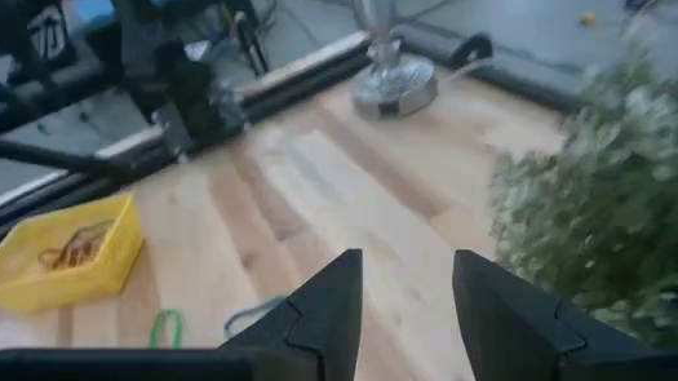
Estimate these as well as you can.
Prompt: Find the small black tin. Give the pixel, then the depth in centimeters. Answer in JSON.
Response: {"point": null, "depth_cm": null}

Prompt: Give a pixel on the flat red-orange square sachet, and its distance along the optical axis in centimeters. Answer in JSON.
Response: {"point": null, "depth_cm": null}

Prompt: Where in the image can you see the potted plant? Answer in JSON.
Response: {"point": [654, 203]}

